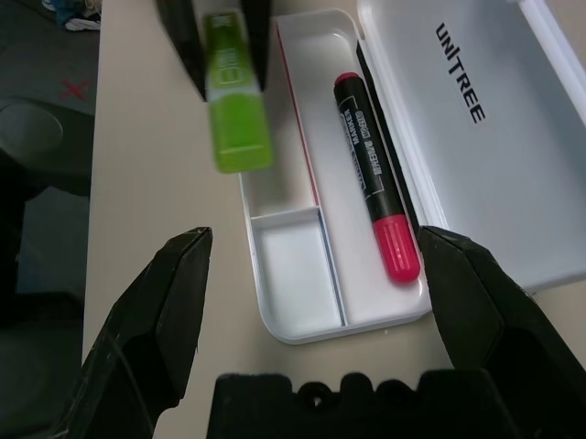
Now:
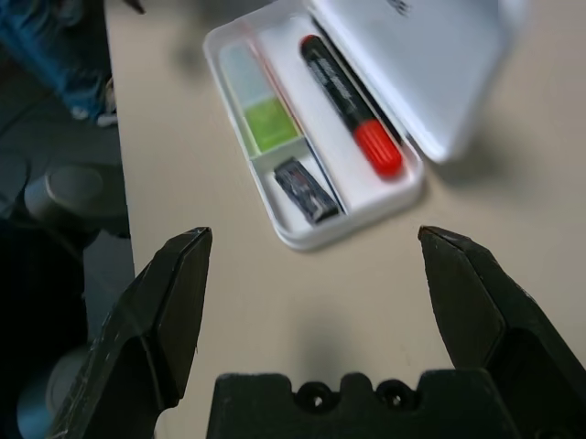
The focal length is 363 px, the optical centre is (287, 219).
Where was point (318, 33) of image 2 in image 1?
[361, 73]
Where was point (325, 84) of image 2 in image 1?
[355, 144]
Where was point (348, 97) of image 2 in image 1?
[378, 173]
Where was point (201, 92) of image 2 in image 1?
hidden
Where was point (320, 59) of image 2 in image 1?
[357, 112]
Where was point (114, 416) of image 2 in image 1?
on the gripper
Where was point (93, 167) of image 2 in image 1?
[54, 111]
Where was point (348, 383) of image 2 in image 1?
on the gripper
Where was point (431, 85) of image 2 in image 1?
[481, 215]
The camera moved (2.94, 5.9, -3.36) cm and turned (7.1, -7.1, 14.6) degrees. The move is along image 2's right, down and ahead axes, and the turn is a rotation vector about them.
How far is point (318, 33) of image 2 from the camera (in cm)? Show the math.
Match in image 1: (361, 73)
Lens distortion: small
With the camera's turn undone = (361, 73) rotated by (-7.1, 7.1, -14.6) degrees = (371, 100)
Shift in y = 100 − 33 = 67 px
Pixels from centre = 100 − 219 = -119 px
Depth = (focal length × move down − pixels from centre × move ahead) ÷ shift = (363 × 5.9 − (-119) × (-3.36)) ÷ 67 = (2141.7 − 399.84) ÷ 67 = 1741.86 ÷ 67 = 26.0 cm
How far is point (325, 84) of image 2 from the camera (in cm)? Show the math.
Match in image 1: (355, 144)
Lens distortion: small
With the camera's turn undone = (355, 144) rotated by (-7.1, 7.1, -14.6) degrees = (385, 168)
Shift in y = 168 − 84 = 84 px
Pixels from centre = 168 − 219 = -51 px
Depth = (focal length × move down − pixels from centre × move ahead) ÷ shift = (363 × 5.9 − (-51) × (-3.36)) ÷ 84 = (2141.7 − 171.36) ÷ 84 = 1970.34 ÷ 84 = 23.5 cm
